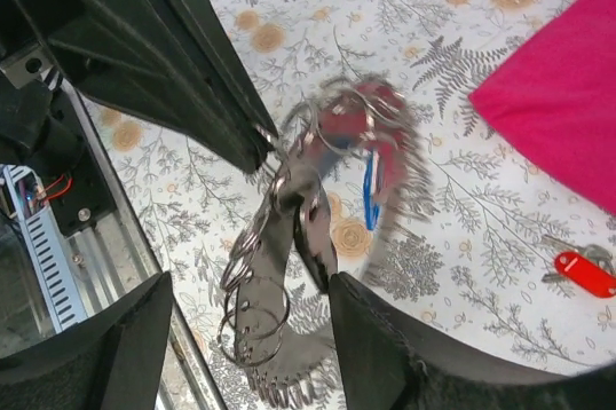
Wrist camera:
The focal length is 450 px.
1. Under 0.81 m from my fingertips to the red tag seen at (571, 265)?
Yes
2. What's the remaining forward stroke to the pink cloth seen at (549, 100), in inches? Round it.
10
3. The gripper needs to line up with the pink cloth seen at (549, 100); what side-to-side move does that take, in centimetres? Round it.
right by 27
